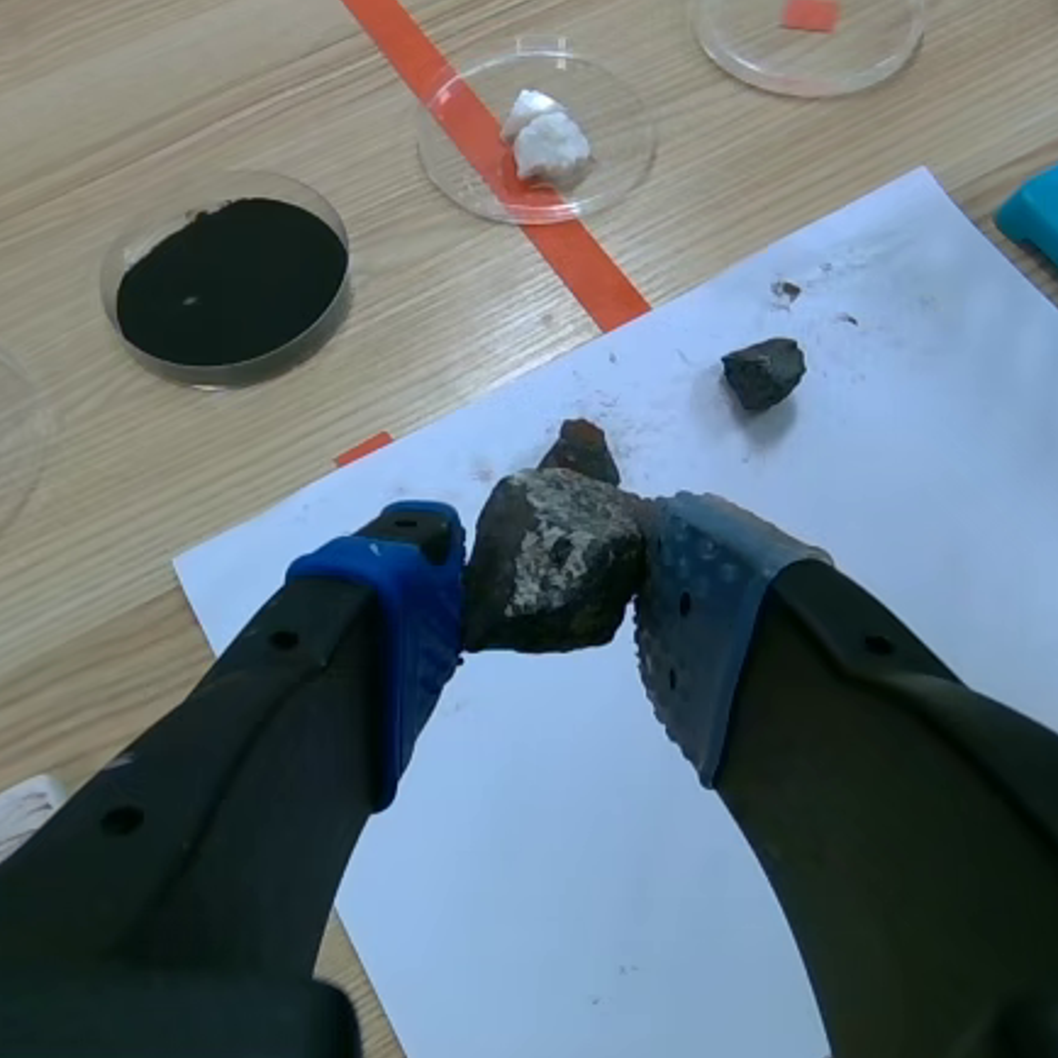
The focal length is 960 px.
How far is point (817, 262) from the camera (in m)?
0.334
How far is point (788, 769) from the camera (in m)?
0.114
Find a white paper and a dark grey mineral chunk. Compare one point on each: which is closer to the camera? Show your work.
White paper: pixel (895, 503), depth ≈ 29.3 cm
Dark grey mineral chunk: pixel (554, 559), depth ≈ 13.9 cm
Depths: 13.9 < 29.3
Closer to the camera: dark grey mineral chunk
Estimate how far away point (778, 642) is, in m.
0.115
